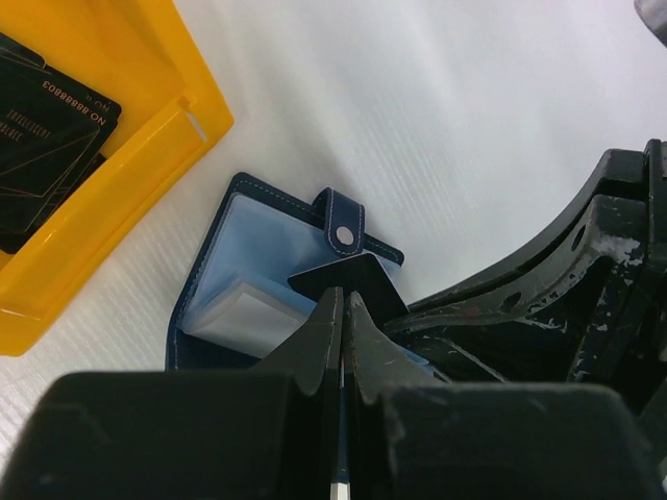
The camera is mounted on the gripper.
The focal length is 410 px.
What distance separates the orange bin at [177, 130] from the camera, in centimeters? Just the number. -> 15.1
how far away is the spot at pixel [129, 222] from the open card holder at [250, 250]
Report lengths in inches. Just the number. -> 2.3
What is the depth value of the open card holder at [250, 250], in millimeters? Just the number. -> 197
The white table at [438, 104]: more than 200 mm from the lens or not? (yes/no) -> yes
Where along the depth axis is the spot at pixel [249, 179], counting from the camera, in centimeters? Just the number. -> 19.7
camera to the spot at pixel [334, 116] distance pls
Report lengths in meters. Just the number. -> 0.220
